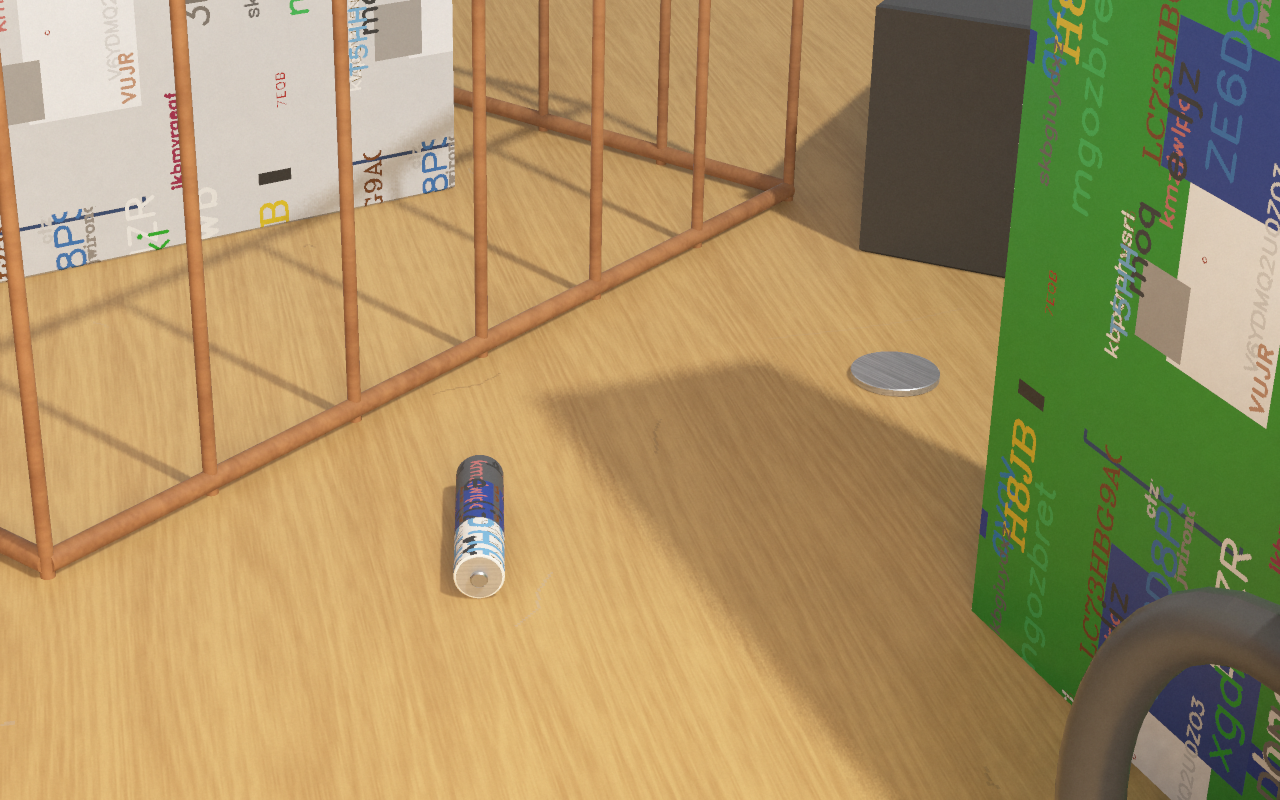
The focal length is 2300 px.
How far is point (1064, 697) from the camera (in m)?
0.442
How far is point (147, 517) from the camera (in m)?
0.492
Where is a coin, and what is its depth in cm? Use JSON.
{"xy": [895, 374], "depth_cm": 56.7}
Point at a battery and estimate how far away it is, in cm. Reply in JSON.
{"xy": [479, 527], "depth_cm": 47.7}
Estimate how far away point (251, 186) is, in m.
0.639
